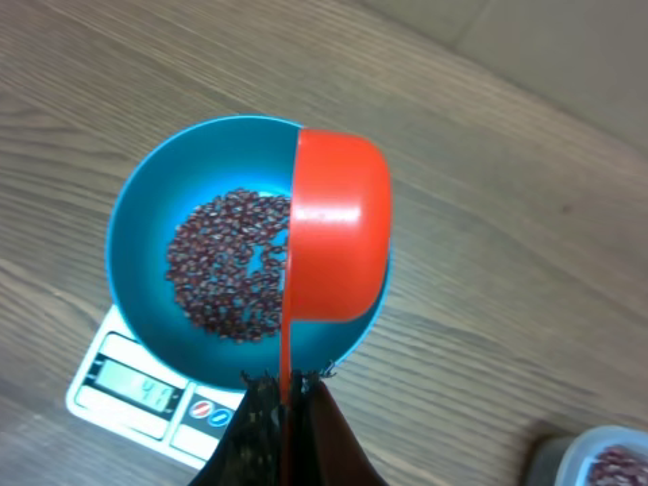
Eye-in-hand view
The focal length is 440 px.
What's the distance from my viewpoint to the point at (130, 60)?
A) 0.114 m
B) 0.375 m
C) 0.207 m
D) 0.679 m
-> B) 0.375 m
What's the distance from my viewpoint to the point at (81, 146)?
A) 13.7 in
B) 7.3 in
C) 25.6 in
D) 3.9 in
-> A) 13.7 in
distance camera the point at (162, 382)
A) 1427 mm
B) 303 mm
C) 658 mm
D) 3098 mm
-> B) 303 mm
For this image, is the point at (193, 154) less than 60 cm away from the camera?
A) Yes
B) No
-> A) Yes
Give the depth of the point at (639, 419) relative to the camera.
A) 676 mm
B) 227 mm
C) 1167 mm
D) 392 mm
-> D) 392 mm
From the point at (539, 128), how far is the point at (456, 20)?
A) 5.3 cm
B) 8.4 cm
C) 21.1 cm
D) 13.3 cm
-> D) 13.3 cm
